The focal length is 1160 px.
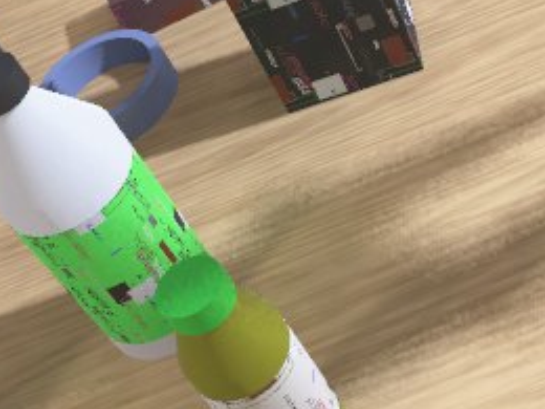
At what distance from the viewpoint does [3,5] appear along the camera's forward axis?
0.923m

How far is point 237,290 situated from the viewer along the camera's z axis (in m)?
0.483

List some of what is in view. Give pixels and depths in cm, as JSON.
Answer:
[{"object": "bottle", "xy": [252, 372], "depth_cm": 48.0}]

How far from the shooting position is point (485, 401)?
0.527 metres

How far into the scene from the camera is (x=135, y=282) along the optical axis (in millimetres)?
581
